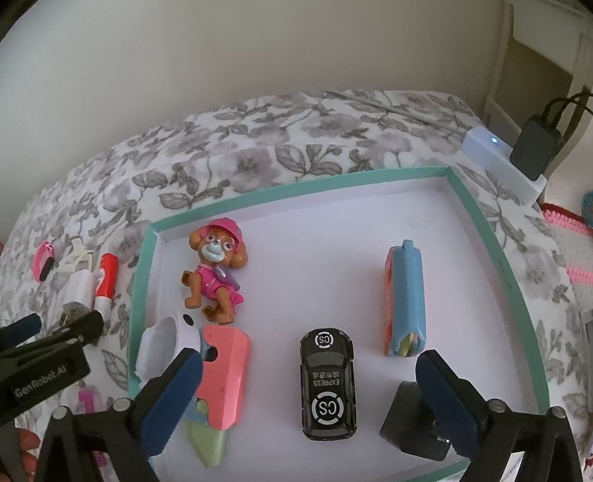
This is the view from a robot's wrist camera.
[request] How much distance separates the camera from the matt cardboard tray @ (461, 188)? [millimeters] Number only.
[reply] 194
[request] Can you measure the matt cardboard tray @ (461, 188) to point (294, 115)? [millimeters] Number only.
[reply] 245
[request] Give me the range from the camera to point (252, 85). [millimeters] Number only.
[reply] 405
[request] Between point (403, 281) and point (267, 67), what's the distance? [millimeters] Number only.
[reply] 425
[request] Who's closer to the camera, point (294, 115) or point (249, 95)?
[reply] point (294, 115)
